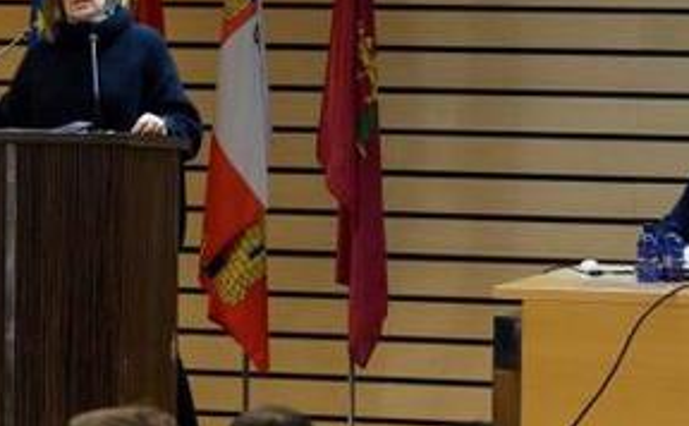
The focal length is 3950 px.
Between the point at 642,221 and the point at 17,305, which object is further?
the point at 642,221

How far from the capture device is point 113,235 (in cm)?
879

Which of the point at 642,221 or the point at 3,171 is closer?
the point at 3,171

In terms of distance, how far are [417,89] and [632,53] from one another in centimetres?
83

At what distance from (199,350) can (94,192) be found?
20.2ft

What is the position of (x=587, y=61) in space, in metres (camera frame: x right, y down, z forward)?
(0.89, -0.56, 14.44)

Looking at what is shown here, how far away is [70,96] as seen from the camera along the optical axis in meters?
10.1

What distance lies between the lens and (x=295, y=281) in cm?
1481

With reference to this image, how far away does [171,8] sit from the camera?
14942 millimetres

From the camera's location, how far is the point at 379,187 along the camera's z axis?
13.7 meters

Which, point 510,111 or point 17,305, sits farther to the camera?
point 510,111

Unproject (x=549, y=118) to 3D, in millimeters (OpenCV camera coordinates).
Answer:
(752, -347, 14498)

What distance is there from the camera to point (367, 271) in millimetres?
13685

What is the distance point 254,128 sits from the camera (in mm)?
13361

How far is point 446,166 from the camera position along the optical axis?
1463 cm

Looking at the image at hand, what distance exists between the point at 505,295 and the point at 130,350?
1.27 meters

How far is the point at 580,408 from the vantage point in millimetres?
9694

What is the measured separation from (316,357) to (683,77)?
1.77m

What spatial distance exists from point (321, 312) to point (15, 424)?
19.8ft

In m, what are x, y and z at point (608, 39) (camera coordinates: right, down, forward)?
(0.97, -0.63, 14.42)

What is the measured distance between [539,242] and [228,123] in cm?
170
